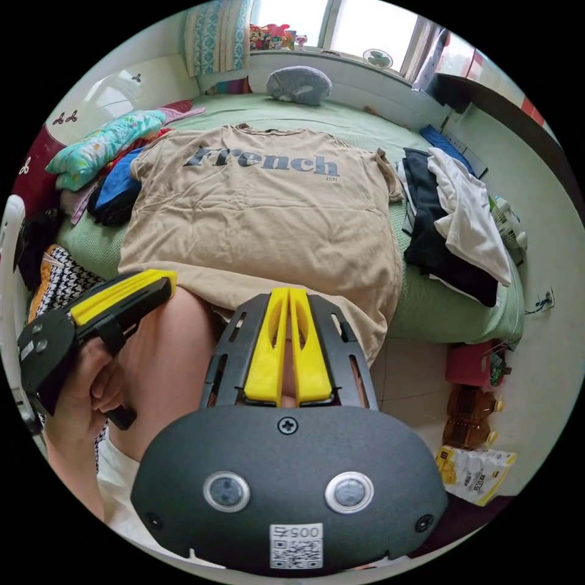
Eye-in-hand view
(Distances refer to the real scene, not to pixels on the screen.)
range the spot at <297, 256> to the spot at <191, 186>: 29.9 cm
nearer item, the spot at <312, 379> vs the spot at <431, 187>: the spot at <312, 379>
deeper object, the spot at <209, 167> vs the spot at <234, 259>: the spot at <209, 167>
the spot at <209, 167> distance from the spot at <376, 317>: 48.5 cm
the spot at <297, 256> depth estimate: 26.4 cm
